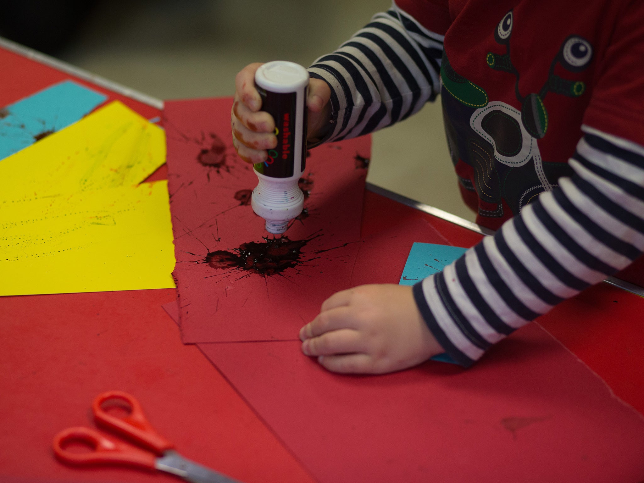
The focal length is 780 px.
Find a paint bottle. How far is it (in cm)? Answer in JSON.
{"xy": [290, 144], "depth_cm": 64.7}
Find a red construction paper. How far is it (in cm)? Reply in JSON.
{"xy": [235, 224], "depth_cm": 74.7}
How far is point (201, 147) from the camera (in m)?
0.840
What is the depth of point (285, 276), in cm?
69.7
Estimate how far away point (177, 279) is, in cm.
68.4
